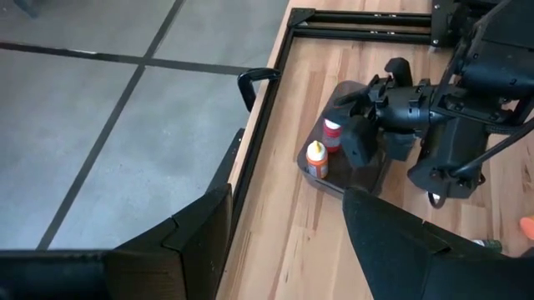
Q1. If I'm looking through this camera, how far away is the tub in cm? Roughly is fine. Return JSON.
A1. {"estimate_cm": 48}

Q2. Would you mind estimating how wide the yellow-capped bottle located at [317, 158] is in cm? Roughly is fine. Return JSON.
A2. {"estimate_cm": 3}

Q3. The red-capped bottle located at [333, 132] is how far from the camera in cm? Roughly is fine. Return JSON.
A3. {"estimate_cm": 46}

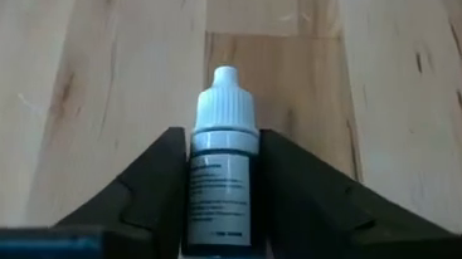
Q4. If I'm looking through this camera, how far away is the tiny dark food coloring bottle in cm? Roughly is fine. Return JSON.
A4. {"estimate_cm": 9}

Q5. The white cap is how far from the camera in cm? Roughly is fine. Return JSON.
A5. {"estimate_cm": 10}

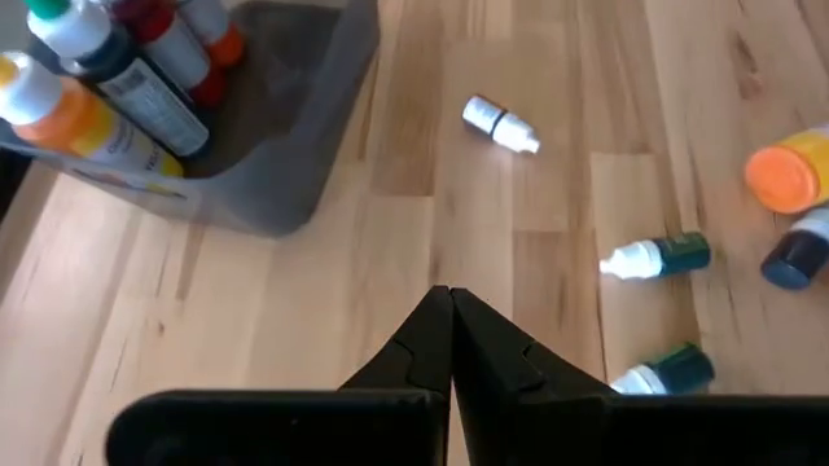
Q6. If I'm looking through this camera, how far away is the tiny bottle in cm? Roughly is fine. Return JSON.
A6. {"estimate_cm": 24}

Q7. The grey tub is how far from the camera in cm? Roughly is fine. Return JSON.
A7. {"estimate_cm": 18}

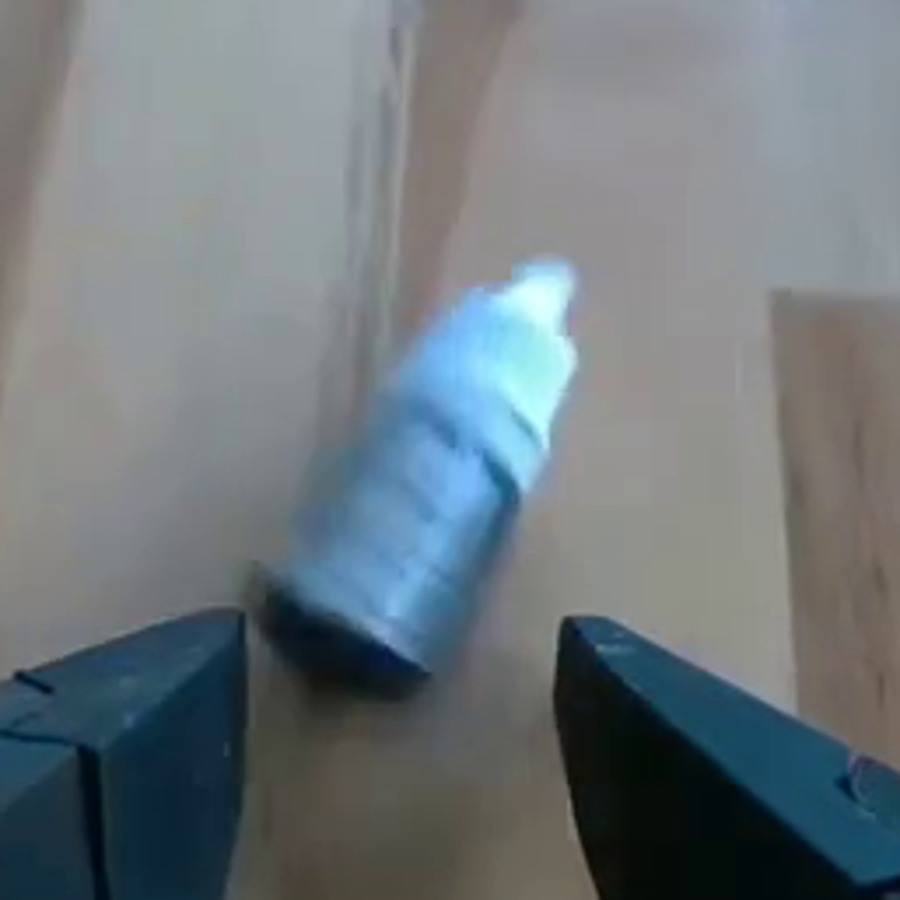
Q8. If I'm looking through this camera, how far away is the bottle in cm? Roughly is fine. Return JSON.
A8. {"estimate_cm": 11}

